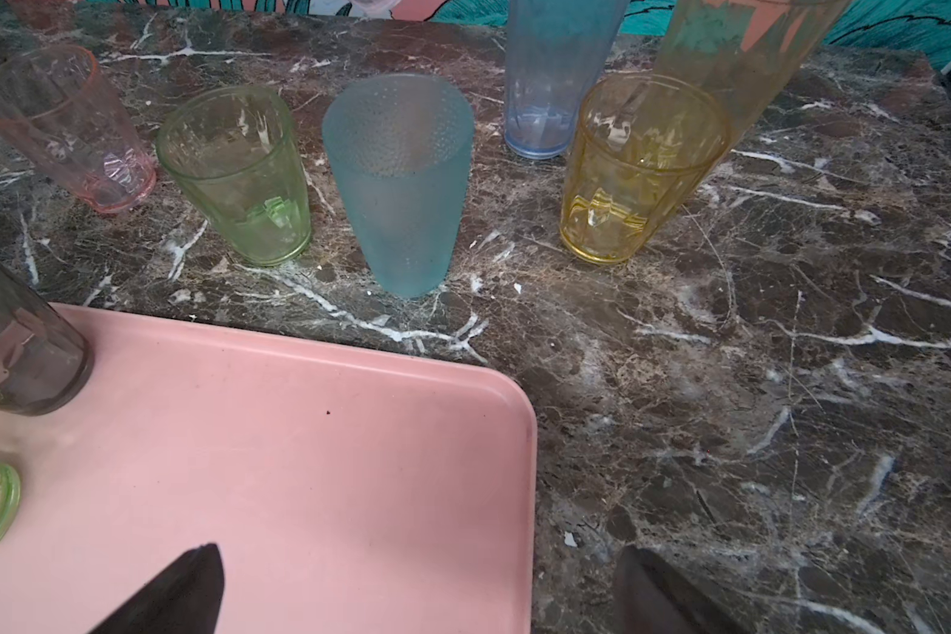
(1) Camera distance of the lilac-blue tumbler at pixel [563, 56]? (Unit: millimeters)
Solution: 284 millimeters
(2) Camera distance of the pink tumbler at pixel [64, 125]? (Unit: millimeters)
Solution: 288 millimeters
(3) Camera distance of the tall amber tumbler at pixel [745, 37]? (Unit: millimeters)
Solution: 222 millimeters
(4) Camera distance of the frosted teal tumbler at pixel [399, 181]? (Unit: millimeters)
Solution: 201 millimeters
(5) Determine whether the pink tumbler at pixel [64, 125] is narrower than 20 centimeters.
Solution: Yes
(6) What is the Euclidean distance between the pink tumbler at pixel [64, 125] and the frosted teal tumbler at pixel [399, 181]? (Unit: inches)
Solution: 10.4 inches
